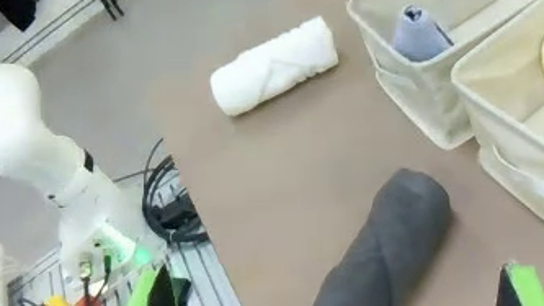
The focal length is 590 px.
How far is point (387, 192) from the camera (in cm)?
63.4
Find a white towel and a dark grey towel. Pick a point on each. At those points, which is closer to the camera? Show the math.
White towel: pixel (303, 53), depth ≈ 92.7 cm
Dark grey towel: pixel (386, 261), depth ≈ 57.8 cm
Depths: 57.8 < 92.7
Closer to the camera: dark grey towel
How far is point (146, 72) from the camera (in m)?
3.152
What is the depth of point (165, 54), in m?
3.209
